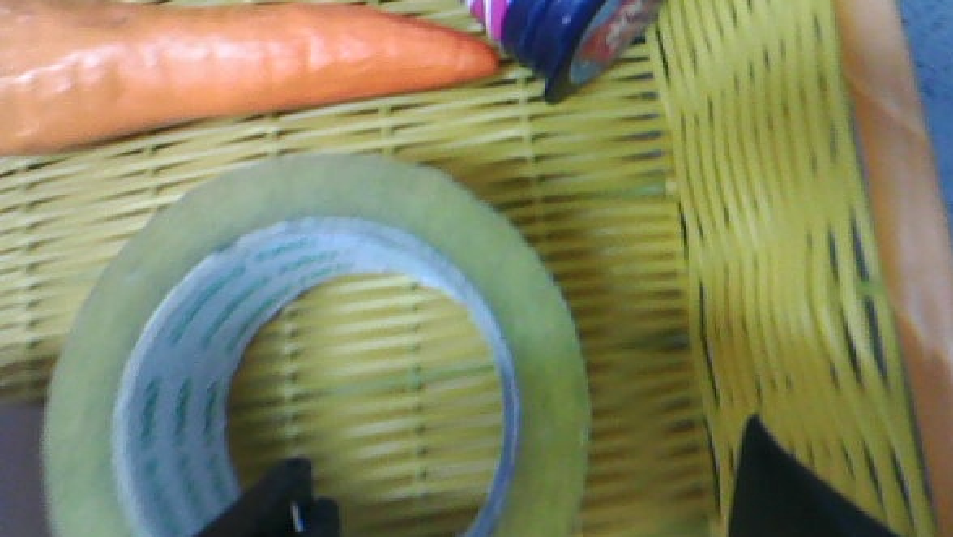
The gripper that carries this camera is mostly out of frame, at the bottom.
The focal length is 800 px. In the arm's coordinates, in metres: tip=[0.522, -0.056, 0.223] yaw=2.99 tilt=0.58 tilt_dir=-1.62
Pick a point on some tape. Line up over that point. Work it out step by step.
Tape: pixel (135, 432)
Going straight down, the gripper lands at: (546, 501)
Offset right in the image ≈ -0.083 m
Offset up in the image ≈ 0.015 m
Image right, in the arm's axes = (cos(yaw), sin(yaw)) = (cos(2.99), sin(2.99)) = (-0.989, 0.151)
Image up, in the arm's axes = (-sin(yaw), cos(yaw)) = (-0.151, -0.989)
Move = offset right * image right + offset up * image up = -0.083 * (-0.989, 0.151) + 0.015 * (-0.151, -0.989) = (0.080, -0.027) m
New position = tip + move = (0.522, -0.056) + (0.080, -0.027) = (0.602, -0.083) m
Length of the move = sqrt(0.080^2 + (-0.027)^2) = 0.084 m
Lined up already (within 0.02 m)? 0.084 >= 0.02, so no
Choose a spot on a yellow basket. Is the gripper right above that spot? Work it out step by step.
Yellow basket: pixel (707, 223)
Going straight down, the gripper lands at: (546, 501)
Offset right in the image ≈ 0.041 m
Offset up in the image ≈ 0.066 m
Image right, in the arm's axes = (cos(yaw), sin(yaw)) = (cos(2.99), sin(2.99)) = (-0.989, 0.151)
Image up, in the arm's axes = (-sin(yaw), cos(yaw)) = (-0.151, -0.989)
Move = offset right * image right + offset up * image up = 0.041 * (-0.989, 0.151) + 0.066 * (-0.151, -0.989) = (-0.051, -0.059) m
New position = tip + move = (0.522, -0.056) + (-0.051, -0.059) = (0.471, -0.115) m
Length of the move = sqrt((-0.051)^2 + (-0.059)^2) = 0.078 m
Lined up (within 0.02 m)? 0.078 >= 0.02, so no
